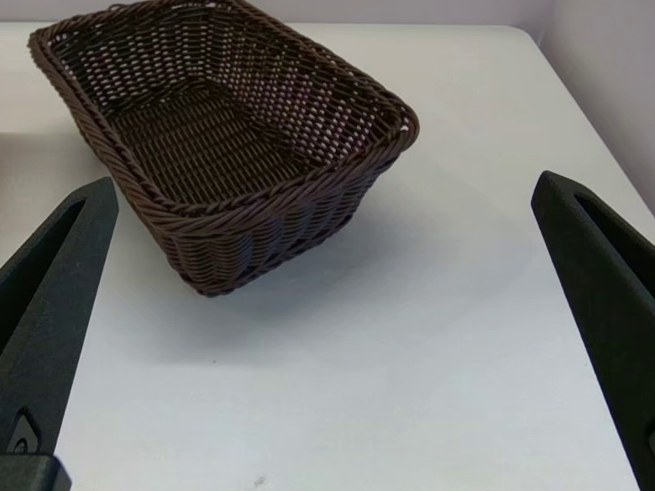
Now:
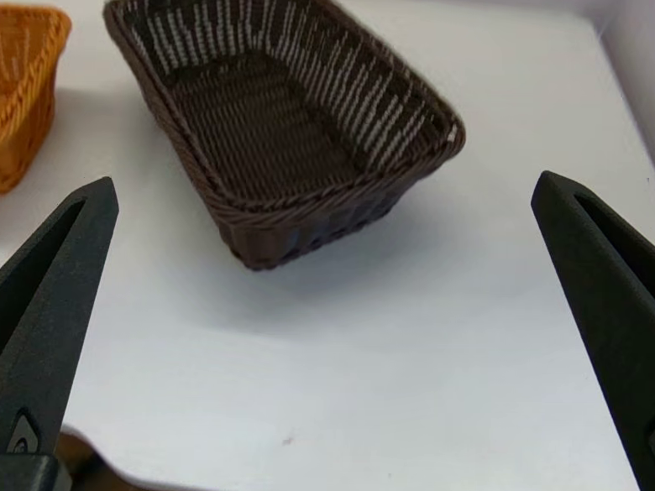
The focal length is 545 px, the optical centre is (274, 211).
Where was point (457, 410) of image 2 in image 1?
[449, 423]
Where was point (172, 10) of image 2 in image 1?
[105, 42]
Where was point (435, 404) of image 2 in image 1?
[424, 420]
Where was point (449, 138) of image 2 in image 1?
[402, 128]
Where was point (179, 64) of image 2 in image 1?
[116, 96]
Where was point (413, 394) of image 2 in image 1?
[398, 411]
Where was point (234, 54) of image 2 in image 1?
[174, 81]
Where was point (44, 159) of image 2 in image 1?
out of view
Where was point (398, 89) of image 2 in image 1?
[344, 91]
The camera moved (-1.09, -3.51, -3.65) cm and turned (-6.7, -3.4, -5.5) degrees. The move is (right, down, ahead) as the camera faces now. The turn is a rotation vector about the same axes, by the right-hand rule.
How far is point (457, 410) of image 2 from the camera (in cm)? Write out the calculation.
Same point in image 1: (449, 423)
Lens distortion: small
Corrected for the turn = (449, 423) rotated by (6.7, 3.4, 5.5) degrees = (460, 373)
Shift in y = 373 − 410 = -37 px
Pixels from centre = 373 − 211 = 162 px
Depth = (focal length × move down − pixels from centre × move ahead) / shift = (545 × (-3.51) − 162 × (-3.65)) / (-37) = (-1912.95 − (-591.3)) / (-37) = -1321.65 / (-37) = 35.7 cm
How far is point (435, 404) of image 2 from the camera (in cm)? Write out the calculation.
Same point in image 1: (424, 420)
Lens distortion: small
Corrected for the turn = (424, 420) rotated by (6.7, 3.4, 5.5) degrees = (435, 367)
Shift in y = 367 − 404 = -37 px
Pixels from centre = 367 − 211 = 156 px
Depth = (focal length × move down − pixels from centre × move ahead) / shift = (545 × (-3.51) − 156 × (-3.65)) / (-37) = (-1912.95 − (-569.4)) / (-37) = -1343.55 / (-37) = 36.3 cm
